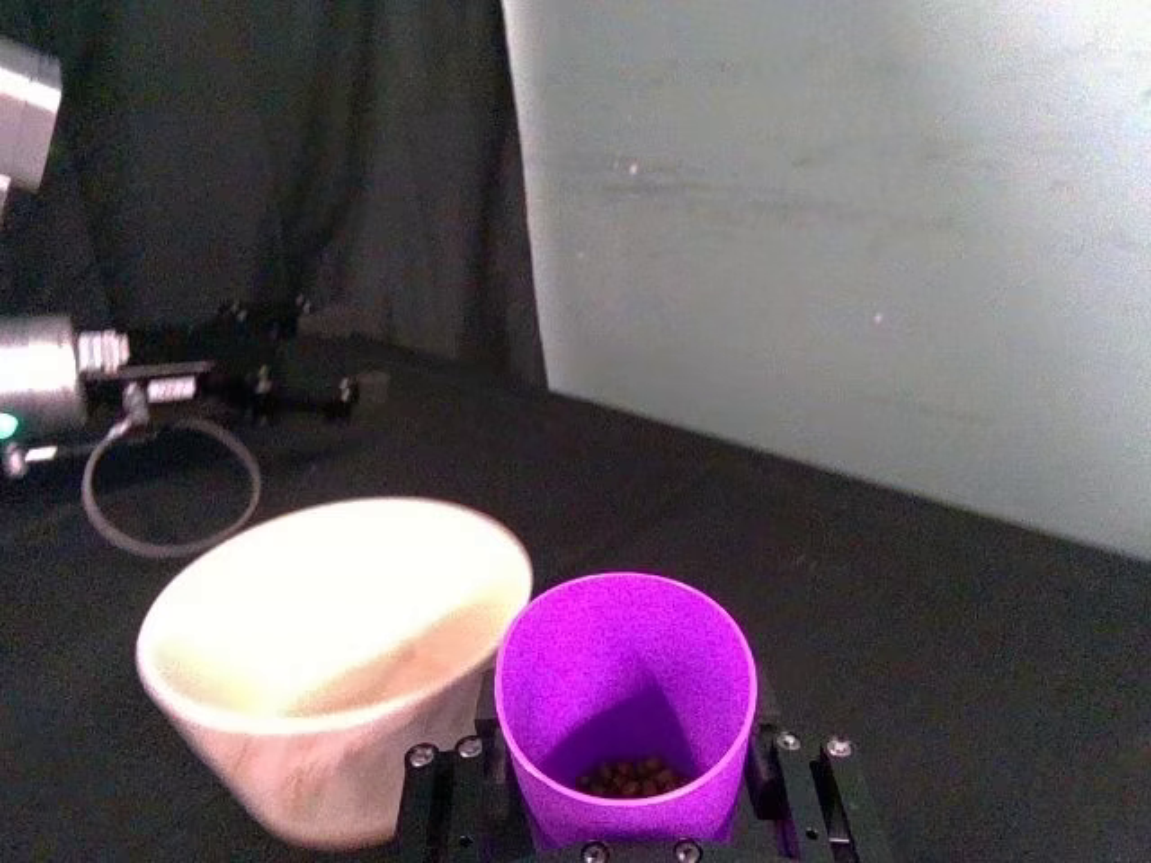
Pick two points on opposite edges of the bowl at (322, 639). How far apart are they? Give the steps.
Physical span ≈ 13.0 cm
Opposite edges: (225, 783), (433, 500)
Span in the image = √((433 - 225)² + (783 - 500)²) = 351 px
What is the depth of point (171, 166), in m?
0.73
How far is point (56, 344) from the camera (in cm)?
34.6
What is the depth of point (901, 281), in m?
0.71
